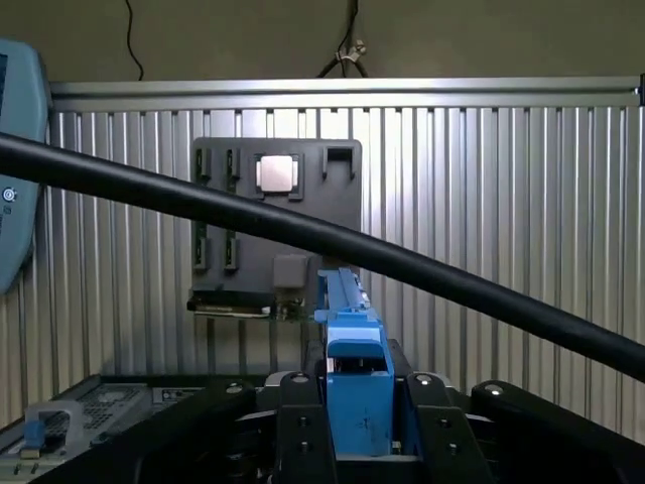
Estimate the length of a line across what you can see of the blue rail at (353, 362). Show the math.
True span ~ 1.9 cm
Opposite edges: (327, 366), (390, 357)
Span in pixels = sqrt((390 - 327)**2 + (366 - 357)**2) = 64 px
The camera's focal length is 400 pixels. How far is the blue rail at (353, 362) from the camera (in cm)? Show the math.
Depth = focal length * true span / span in pixels = 400 * 1.9 / 64 = 11.9 cm
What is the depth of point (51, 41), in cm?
129.5
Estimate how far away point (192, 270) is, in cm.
47.6
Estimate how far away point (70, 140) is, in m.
0.490
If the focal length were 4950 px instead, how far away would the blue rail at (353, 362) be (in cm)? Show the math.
Depth = focal length * true span / span in pixels = 4950 * 1.9 / 64 = 147.0 cm
